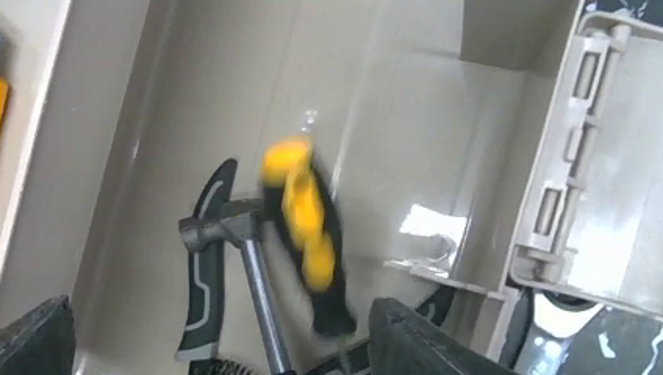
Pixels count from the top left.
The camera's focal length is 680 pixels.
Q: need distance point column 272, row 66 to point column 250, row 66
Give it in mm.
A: approx 12 millimetres
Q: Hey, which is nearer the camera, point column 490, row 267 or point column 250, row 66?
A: Looks like point column 490, row 267.
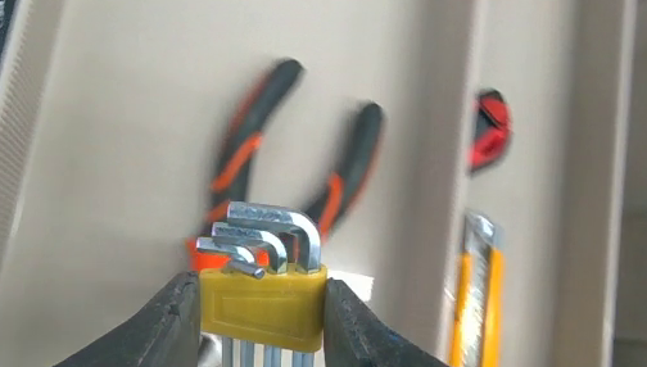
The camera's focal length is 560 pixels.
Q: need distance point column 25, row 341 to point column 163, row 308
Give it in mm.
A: approx 121 millimetres
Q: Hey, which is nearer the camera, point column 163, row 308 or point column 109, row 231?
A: Looks like point column 163, row 308.
